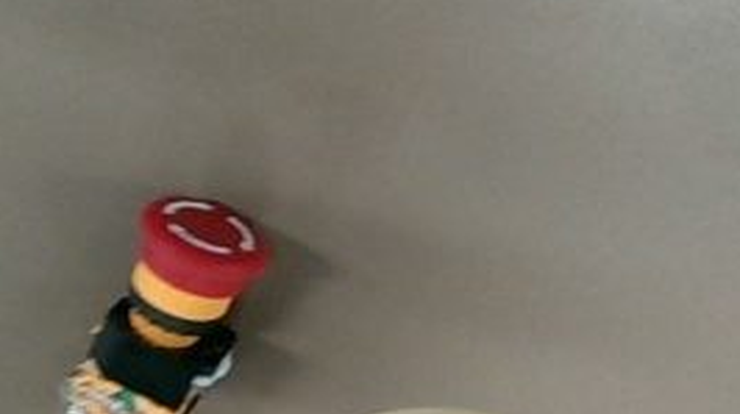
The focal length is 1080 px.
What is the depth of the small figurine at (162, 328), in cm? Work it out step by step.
Real span ≈ 3.8 cm
Opposite edges: (113, 306), (230, 359)
Span in pixels = √((230 − 113)² + (359 − 306)²) = 128 px
Distance = focal length × real span / span in pixels = 1080 × 3.8 / 128 = 32.1 cm
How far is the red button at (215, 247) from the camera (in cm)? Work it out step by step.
Real span ≈ 3.6 cm
Opposite edges: (140, 247), (268, 247)
Span in pixels = 268 − 140 = 128 px
Distance = focal length × real span / span in pixels = 1080 × 3.6 / 128 = 30.4 cm
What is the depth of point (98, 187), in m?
0.33
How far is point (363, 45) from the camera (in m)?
0.32
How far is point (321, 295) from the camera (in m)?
0.34
